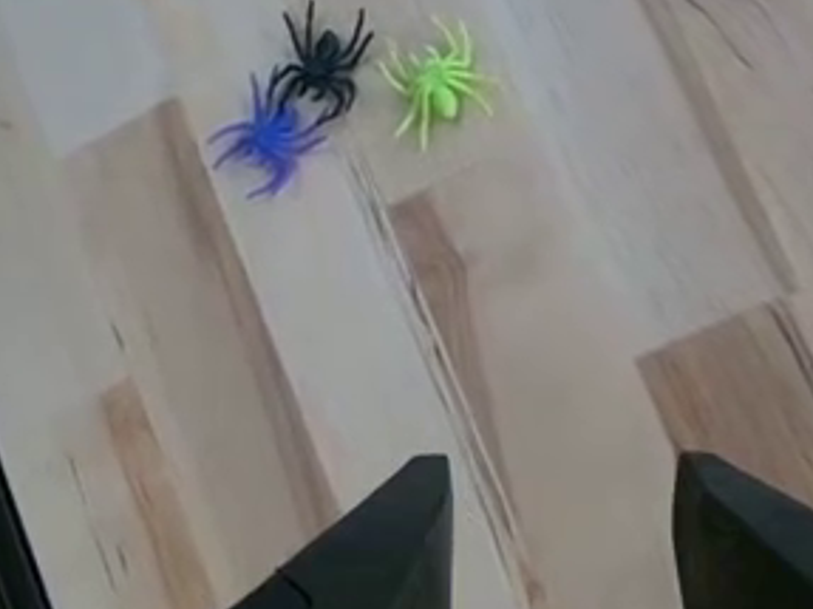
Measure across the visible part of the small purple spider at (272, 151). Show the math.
True size ≈ 2.2 cm
Endpoints: (235, 123), (294, 168)
Size in pixels = √((294 − 235)² + (168 − 123)²) = 74 px
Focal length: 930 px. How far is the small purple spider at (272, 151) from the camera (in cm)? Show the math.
Distance = focal length × true size / size in pixels = 930 × 2.2 / 74 = 27.6 cm
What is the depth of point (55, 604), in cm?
26.9
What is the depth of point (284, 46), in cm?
25.7
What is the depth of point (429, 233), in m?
0.246
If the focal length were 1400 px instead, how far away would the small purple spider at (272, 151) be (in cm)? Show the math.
Distance = focal length × true size / size in pixels = 1400 × 2.2 / 74 = 41.6 cm
